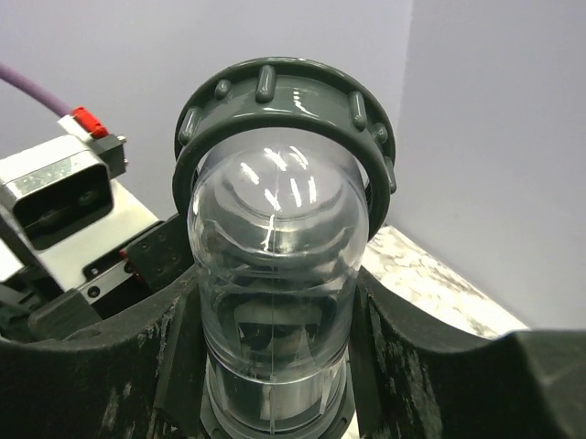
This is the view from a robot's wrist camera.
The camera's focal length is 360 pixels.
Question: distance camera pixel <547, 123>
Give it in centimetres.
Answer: Approx. 58.0cm

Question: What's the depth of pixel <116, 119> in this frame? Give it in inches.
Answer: Approx. 22.8in

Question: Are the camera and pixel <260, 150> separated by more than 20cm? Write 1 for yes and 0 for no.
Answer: 0

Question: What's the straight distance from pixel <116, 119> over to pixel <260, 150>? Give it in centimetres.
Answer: Approx. 58.2cm

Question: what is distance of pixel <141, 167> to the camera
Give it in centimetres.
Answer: Approx. 63.7cm

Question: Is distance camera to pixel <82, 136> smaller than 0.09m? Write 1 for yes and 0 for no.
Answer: 0

